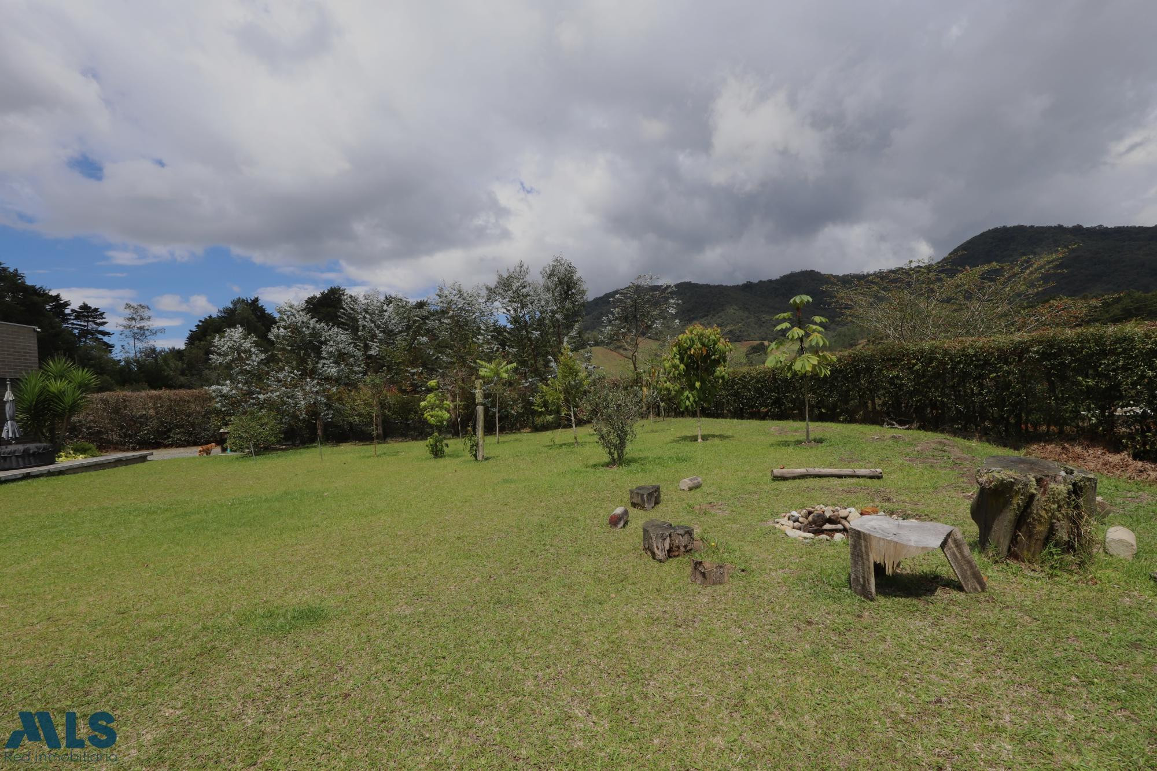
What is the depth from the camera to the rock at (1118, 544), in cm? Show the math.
Edges: (1121, 526), (1121, 557)
Physical size across the line of sight: about 27.1 cm
Size in the image = 557 - 526 = 31 px
Focal length: about 460 px
Distance from the camera = focal length * physical size / size in the image = 460 * 27.1 / 31 = 402.1 cm
